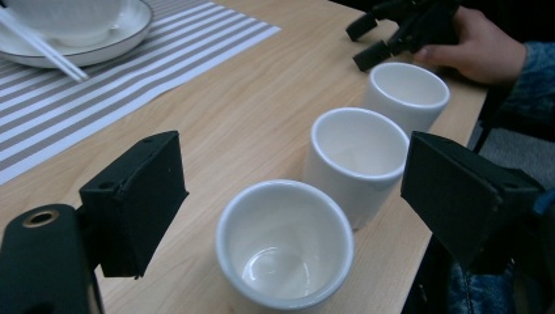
* **depth gap pixel (x=236, y=81) vs pixel (x=114, y=241):** 25.9 cm
* **pixel (x=428, y=187) camera depth:** 8.7 cm
* **depth to pixel (x=422, y=30):** 31.4 cm
* **pixel (x=279, y=141) distance from lens:** 26.9 cm
* **closer one (pixel (x=24, y=191), pixel (x=486, y=217)):** pixel (x=486, y=217)
* **Distance (pixel (x=236, y=81), pixel (x=428, y=187)):** 27.7 cm
